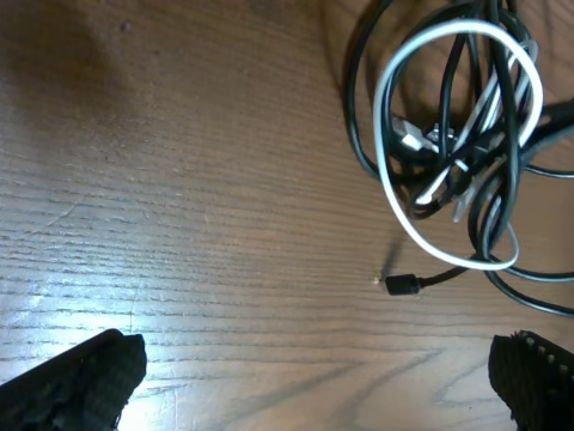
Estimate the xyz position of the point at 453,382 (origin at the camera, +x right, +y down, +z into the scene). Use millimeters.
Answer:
(141, 141, 315)

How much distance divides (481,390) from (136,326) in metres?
0.31

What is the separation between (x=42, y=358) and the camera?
17.0 cm

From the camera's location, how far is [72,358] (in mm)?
80

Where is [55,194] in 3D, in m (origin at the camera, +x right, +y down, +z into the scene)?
(-0.088, -0.008, 0.155)

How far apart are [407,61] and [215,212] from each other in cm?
12.9

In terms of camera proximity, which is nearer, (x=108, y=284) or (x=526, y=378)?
(x=526, y=378)

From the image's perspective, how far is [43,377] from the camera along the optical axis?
2.86 inches

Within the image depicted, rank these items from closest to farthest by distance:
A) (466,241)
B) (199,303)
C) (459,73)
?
(199,303)
(459,73)
(466,241)

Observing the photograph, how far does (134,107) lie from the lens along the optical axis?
15.8cm

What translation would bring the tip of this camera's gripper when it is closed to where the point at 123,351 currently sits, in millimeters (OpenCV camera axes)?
(-46, -1, 2)

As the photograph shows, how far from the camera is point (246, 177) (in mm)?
187

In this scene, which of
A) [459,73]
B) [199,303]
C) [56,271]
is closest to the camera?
[56,271]

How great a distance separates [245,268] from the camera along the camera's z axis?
20.0 cm

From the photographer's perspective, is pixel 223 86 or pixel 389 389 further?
pixel 389 389

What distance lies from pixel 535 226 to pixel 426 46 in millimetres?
192

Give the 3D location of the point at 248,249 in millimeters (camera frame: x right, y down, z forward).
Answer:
(-19, 17, 198)

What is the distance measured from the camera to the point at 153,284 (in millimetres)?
182

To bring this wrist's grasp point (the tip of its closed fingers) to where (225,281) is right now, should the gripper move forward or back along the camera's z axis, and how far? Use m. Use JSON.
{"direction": "forward", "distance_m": 0.102}

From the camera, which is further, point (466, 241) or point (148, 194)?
point (466, 241)

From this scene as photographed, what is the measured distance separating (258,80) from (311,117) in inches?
1.26

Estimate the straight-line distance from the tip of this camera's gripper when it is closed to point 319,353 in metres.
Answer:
0.15

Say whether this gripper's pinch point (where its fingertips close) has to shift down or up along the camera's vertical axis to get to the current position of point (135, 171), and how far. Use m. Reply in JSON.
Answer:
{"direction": "up", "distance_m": 0.052}

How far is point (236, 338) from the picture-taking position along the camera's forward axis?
0.21m

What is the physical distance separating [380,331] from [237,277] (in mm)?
116

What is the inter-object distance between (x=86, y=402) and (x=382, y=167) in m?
0.16

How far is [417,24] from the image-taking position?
20.3 centimetres
